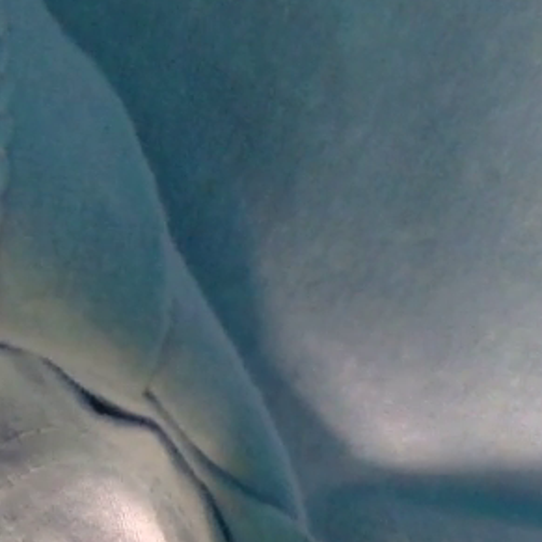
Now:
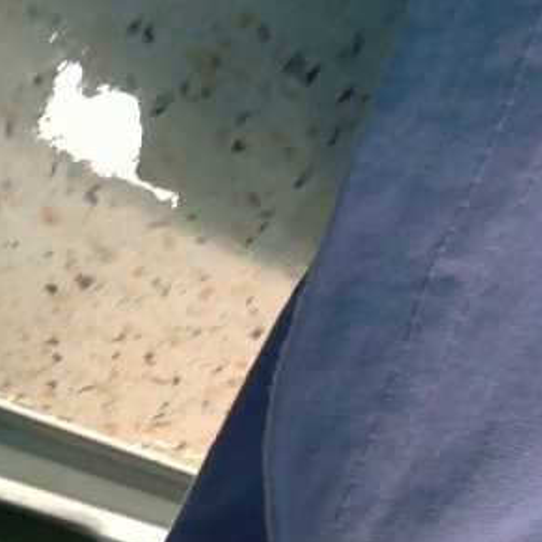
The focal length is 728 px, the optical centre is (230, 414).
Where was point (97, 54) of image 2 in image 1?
out of view
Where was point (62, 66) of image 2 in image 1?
out of view
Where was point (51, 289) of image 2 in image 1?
out of view
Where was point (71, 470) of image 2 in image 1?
out of view
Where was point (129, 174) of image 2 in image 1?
out of view
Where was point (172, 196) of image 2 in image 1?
out of view
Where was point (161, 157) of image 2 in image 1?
out of view
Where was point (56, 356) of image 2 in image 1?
out of view
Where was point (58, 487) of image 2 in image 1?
out of view
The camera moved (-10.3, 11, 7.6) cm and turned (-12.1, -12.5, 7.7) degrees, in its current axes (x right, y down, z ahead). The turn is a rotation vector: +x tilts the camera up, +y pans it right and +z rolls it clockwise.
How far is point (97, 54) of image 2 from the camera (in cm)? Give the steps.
Same point in image 1: out of view, so can't triangulate
Estimated depth ≈ 10.8 cm
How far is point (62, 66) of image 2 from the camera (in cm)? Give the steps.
Same point in image 1: out of view, so can't triangulate
Estimated depth ≈ 10.8 cm
